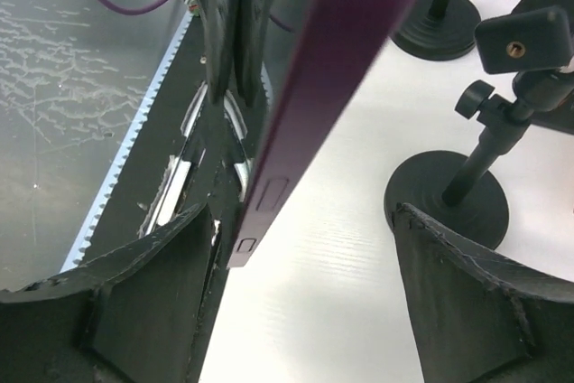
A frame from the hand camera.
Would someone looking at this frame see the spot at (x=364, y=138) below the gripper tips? No.
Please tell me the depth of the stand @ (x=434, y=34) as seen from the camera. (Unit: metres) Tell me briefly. Somewhere near 0.451 m.
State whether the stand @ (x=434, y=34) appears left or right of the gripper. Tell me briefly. Right, no doubt.
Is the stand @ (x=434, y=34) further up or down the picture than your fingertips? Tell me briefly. The stand @ (x=434, y=34) is further up in the picture.
